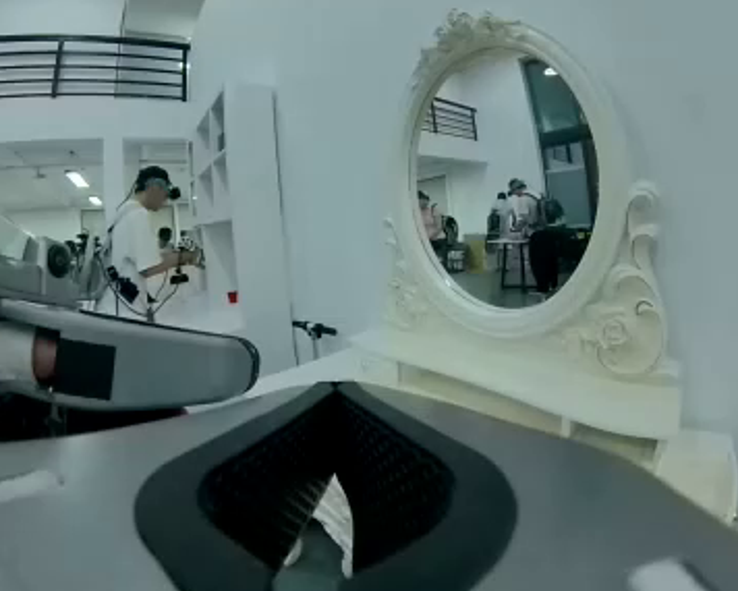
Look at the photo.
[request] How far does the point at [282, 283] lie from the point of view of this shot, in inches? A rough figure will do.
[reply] Estimated at 58 in.
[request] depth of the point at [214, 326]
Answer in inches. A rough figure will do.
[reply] Roughly 55 in.
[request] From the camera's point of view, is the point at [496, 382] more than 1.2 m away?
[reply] No.
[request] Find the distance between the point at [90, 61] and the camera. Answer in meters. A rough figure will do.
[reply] About 2.08 m.
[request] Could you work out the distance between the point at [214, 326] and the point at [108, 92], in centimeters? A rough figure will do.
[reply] That's roughly 335 cm.
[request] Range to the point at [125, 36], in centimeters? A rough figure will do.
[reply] Estimated at 231 cm.
